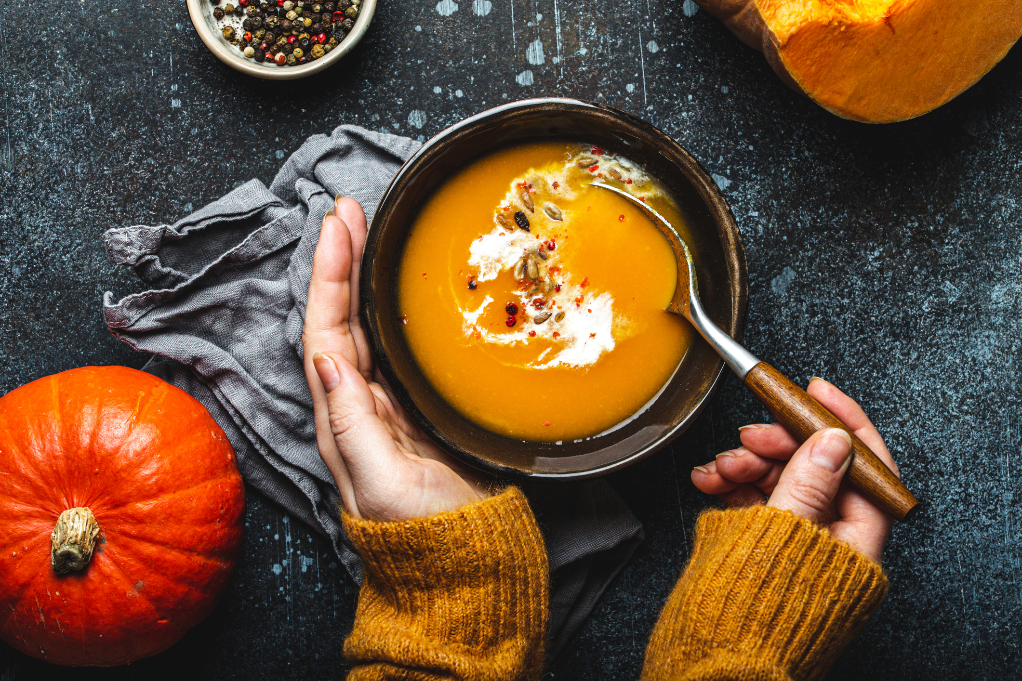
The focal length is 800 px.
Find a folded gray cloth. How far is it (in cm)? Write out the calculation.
Position in the image: (263, 371)
Opposite edges: (120, 228), (594, 603)
Size in the image = sqrt((594 - 120)^2 + (603 - 228)^2) = 604 px
Real size ≈ 29.6 cm
Depth = focal length * real size / size in the image = 800 * 29.6 / 604 = 39.2 cm
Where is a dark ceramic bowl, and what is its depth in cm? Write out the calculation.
Position in the image: (704, 243)
Opposite edges: (474, 464), (630, 117)
Size in the image = sqrt((630 - 474)^2 + (464 - 117)^2) = 380 px
Real size ≈ 16.6 cm
Depth = focal length * real size / size in the image = 800 * 16.6 / 380 = 34.9 cm
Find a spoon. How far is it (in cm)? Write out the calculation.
Position in the image: (777, 384)
Opposite edges: (593, 182), (906, 518)
Size in the image = sqrt((906 - 593)^2 + (518 - 182)^2) = 459 px
Real size ≈ 18.7 cm
Depth = focal length * real size / size in the image = 800 * 18.7 / 459 = 32.6 cm
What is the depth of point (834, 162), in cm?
41.2
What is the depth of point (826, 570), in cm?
32.8
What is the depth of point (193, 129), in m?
0.41
